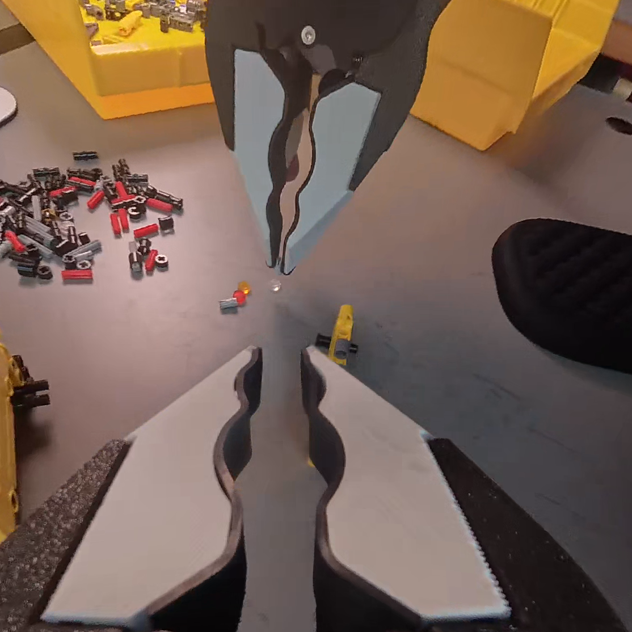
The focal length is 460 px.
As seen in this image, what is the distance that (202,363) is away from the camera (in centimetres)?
23.7

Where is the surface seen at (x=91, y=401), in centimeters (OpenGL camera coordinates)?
(-10.8, -4.4, -20.9)

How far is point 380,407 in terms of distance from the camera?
10.5cm

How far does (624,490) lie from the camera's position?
9.18 inches

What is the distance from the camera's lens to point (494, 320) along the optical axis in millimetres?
305

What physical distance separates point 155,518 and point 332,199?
0.188 meters

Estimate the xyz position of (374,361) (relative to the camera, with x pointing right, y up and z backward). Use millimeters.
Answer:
(33, -30, -261)

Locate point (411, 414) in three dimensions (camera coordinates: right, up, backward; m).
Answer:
(0.050, -0.057, -0.241)

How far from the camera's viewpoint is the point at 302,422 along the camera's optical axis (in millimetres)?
224

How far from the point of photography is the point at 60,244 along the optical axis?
26.5 centimetres

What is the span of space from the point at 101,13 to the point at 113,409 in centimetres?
42.9

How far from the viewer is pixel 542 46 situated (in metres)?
0.386

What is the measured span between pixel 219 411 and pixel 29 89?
1.298 feet

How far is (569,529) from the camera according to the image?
0.693 feet

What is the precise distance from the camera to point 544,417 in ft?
0.842
